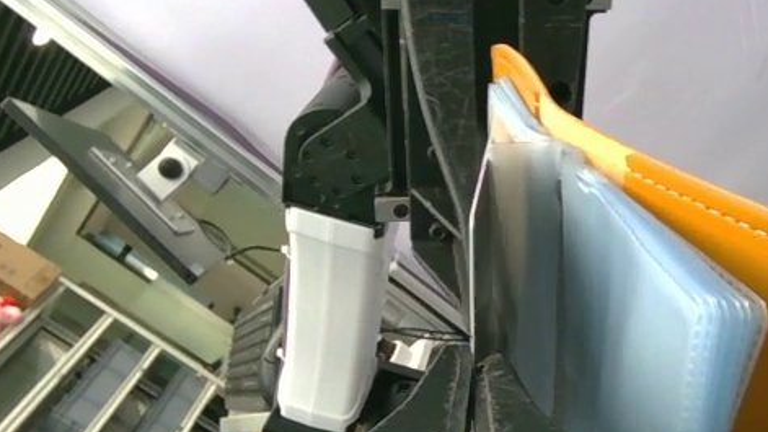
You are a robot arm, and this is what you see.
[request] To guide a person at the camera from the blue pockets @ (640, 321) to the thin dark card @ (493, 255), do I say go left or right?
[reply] left
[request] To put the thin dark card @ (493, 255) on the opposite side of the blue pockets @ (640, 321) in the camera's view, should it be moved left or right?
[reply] right
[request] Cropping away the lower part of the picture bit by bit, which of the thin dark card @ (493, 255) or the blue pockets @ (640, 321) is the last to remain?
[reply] the thin dark card
